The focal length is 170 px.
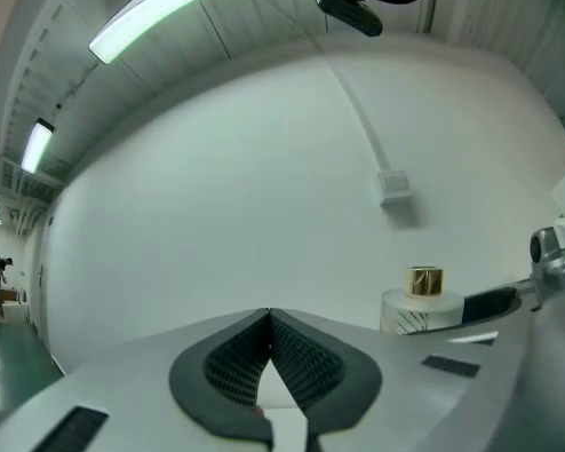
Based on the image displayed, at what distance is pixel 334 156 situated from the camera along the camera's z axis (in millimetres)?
536

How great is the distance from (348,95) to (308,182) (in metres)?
0.458

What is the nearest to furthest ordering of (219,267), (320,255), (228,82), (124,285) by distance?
(320,255) < (219,267) < (124,285) < (228,82)

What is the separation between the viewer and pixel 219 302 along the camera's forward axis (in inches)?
18.98

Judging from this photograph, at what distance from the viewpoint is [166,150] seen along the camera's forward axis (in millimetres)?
755

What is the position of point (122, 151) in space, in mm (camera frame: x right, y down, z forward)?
(-1170, -556, 918)

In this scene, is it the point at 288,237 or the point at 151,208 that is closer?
the point at 288,237

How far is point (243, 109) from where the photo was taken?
70.2cm

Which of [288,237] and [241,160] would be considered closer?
[288,237]

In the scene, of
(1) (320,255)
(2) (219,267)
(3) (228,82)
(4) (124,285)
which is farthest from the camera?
(3) (228,82)

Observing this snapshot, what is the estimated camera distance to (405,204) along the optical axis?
0.449 m

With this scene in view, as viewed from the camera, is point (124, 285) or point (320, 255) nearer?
point (320, 255)

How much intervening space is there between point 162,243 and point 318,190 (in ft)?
2.006

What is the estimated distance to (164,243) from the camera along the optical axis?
59.0 centimetres

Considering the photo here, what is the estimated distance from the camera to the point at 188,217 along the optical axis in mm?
594

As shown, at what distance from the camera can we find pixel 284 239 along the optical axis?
1.627 feet

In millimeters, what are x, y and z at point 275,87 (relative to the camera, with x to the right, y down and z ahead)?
(-26, -672, 704)

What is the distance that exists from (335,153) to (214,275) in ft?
1.824

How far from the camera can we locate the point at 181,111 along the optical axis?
0.840 metres

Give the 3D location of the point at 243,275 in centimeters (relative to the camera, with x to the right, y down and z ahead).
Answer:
(-11.6, 14.6, 49.1)

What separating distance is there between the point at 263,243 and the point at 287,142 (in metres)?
0.371

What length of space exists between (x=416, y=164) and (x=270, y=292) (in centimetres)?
60.7

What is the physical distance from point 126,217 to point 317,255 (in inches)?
36.78
